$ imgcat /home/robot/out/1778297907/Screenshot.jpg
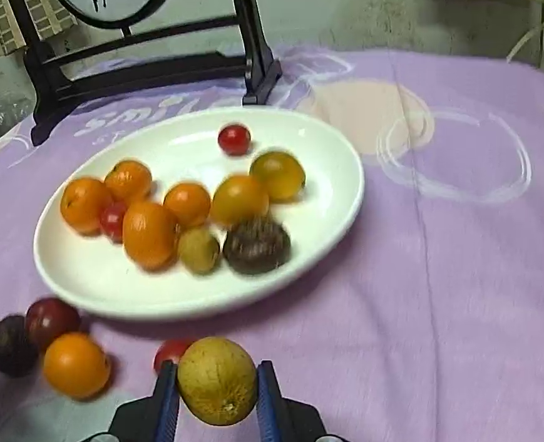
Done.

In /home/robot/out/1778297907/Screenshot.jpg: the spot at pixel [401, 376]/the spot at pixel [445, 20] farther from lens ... the spot at pixel [445, 20]
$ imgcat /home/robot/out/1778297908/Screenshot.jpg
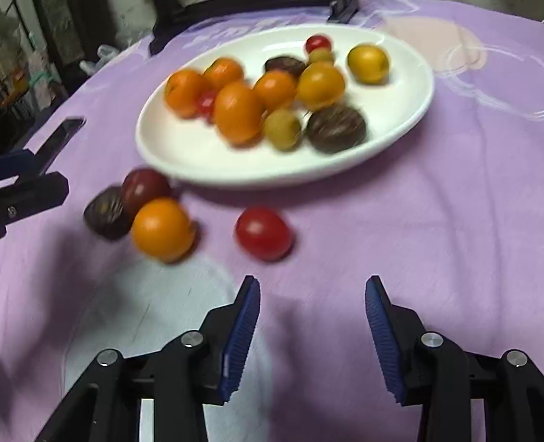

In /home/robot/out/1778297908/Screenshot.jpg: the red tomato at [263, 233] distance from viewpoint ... 15.4 centimetres
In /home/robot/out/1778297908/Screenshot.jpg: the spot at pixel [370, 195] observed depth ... 17.7 centimetres
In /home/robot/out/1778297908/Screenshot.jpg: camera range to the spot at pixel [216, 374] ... 7.1 centimetres
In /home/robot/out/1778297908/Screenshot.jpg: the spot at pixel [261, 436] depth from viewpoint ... 11.4 centimetres
